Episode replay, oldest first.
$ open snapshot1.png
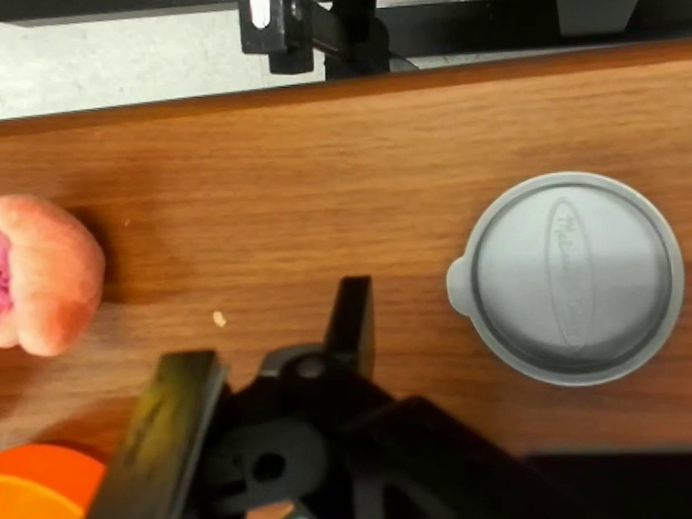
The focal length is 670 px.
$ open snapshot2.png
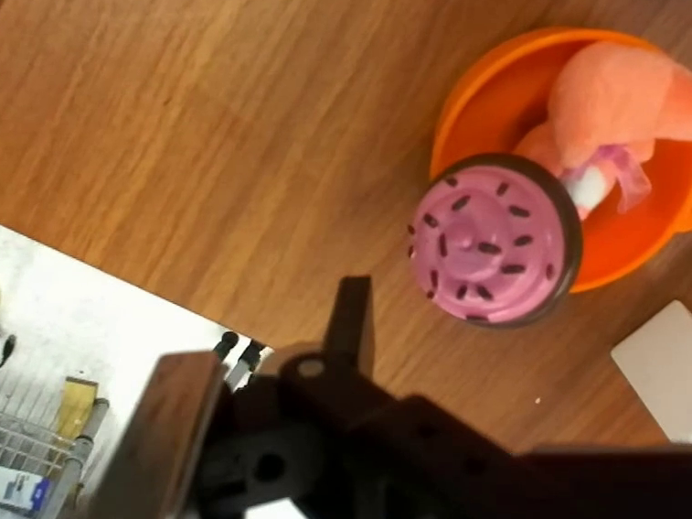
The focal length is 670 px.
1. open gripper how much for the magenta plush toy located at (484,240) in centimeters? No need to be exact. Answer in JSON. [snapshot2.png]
{"answer_cm": 5}
